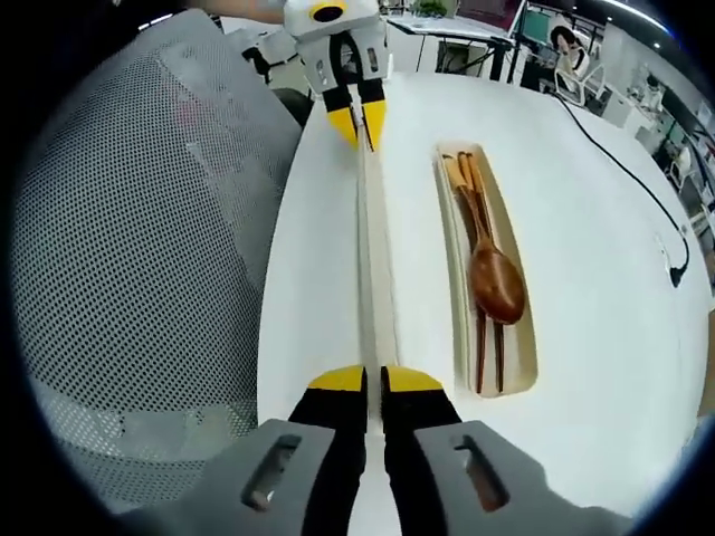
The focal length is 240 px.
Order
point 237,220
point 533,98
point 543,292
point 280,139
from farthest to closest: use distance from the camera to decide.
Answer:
1. point 533,98
2. point 280,139
3. point 237,220
4. point 543,292

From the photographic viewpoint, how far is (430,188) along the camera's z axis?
21.9 cm

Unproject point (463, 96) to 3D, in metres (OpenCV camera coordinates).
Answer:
(0.170, -0.300, 0.328)

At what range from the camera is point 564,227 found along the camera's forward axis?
18.7 cm

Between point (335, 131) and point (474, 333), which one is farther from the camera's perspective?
point (335, 131)

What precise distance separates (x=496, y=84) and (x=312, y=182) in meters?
0.51

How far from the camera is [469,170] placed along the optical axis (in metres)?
0.21

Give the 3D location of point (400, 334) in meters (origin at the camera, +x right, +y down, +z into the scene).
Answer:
(0.021, 0.051, 0.158)

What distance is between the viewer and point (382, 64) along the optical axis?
0.15m

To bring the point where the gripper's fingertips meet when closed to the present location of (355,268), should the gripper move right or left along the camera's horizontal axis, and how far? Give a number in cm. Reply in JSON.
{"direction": "left", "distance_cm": 2.2}

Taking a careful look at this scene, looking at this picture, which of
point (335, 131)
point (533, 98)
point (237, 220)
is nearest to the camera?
point (237, 220)

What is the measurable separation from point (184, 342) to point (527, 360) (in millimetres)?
237

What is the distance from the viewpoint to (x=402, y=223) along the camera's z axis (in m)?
0.20

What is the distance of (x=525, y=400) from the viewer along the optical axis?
12.3 centimetres

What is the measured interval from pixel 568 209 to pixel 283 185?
1.122ft

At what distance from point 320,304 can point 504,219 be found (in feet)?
0.54

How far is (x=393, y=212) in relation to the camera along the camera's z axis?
0.683 feet

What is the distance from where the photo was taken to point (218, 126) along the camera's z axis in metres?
0.17

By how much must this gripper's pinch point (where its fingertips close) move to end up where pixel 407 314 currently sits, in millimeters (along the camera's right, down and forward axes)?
(16, -18, 37)

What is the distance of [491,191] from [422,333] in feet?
0.47

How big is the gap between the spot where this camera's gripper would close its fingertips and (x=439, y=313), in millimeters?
55

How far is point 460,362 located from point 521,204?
170 mm

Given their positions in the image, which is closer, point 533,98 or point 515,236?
point 515,236

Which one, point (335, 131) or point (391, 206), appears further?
point (335, 131)

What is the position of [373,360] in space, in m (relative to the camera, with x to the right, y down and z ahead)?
(0.002, 0.051, 0.115)

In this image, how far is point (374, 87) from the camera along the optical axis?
0.17 metres

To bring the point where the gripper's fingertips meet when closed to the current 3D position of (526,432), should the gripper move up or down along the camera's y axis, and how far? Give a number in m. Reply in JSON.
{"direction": "down", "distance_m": 0.072}
